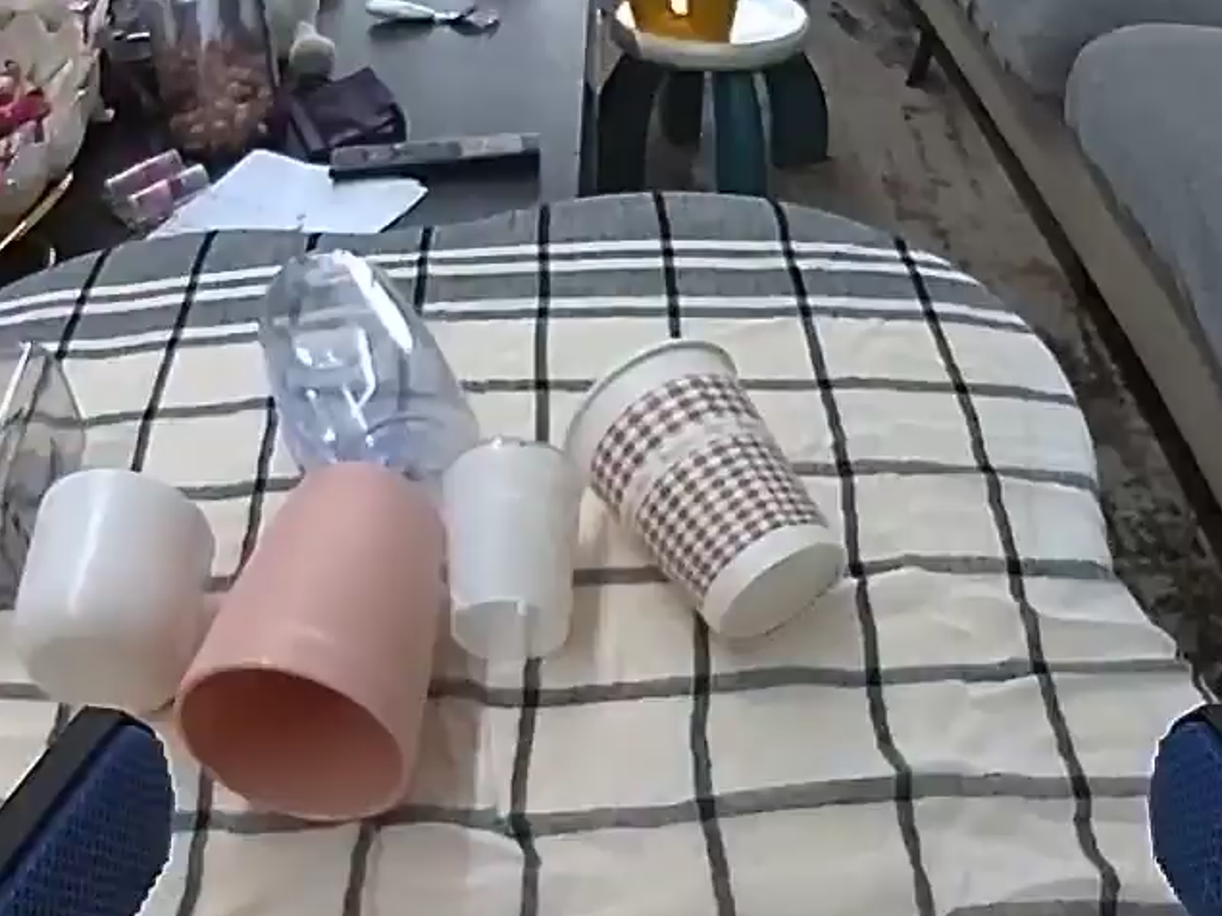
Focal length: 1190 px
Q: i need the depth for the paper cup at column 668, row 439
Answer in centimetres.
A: It's 40.2 cm away.
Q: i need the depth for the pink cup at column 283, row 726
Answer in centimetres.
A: It's 35.3 cm away.
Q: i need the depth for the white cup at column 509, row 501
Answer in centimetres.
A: It's 40.3 cm away.
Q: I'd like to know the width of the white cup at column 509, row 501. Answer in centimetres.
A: I'd estimate 4.2 cm.
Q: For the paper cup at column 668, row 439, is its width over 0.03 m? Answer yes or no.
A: yes
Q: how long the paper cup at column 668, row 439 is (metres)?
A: Approximately 0.104 m.
